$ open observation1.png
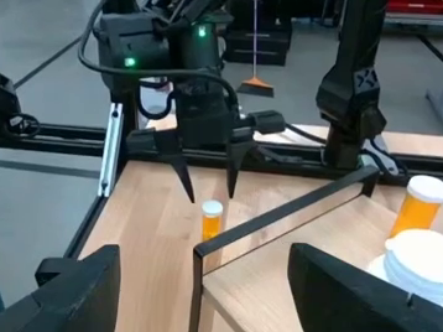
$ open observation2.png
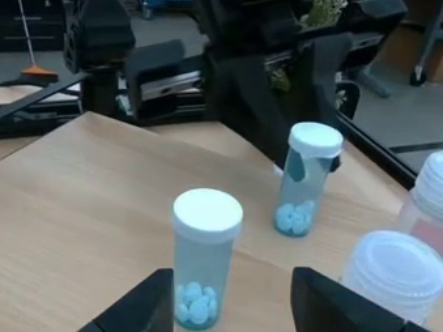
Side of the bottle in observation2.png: right.
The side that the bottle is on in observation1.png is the right.
